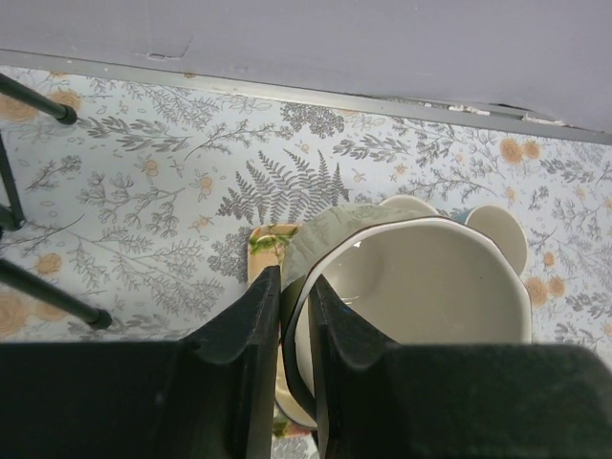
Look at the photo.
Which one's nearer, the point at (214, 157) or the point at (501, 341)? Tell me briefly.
That's the point at (501, 341).
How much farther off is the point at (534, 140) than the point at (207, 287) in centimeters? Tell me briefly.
Roughly 17.6cm farther from the camera.
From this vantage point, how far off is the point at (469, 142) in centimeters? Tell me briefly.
About 52.1cm from the camera.
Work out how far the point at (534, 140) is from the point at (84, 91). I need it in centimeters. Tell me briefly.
My estimate is 60.3cm.
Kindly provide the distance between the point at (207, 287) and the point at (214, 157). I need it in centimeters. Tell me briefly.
Close to 14.1cm.
